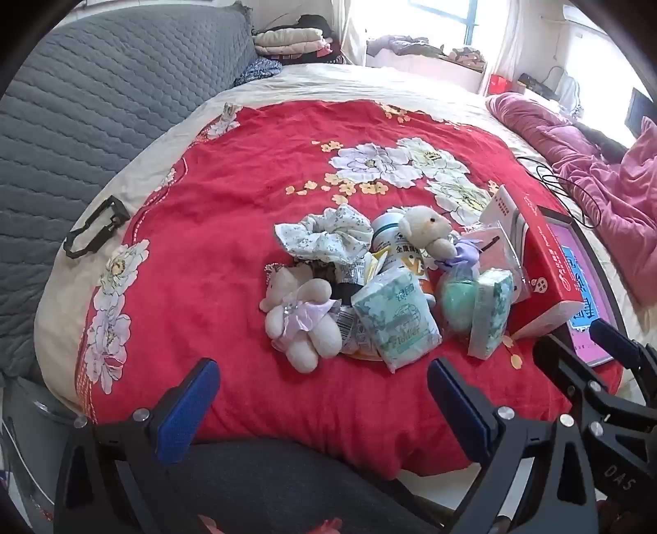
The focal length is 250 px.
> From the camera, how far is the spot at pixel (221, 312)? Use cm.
about 24 centimetres
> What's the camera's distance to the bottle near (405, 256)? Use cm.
about 24 centimetres
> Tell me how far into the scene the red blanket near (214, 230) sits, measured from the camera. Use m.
about 0.30 metres
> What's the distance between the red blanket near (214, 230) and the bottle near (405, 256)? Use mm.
about 236 millimetres
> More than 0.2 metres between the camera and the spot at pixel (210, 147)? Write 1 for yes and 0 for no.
1
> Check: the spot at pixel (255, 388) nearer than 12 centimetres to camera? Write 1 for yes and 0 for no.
0
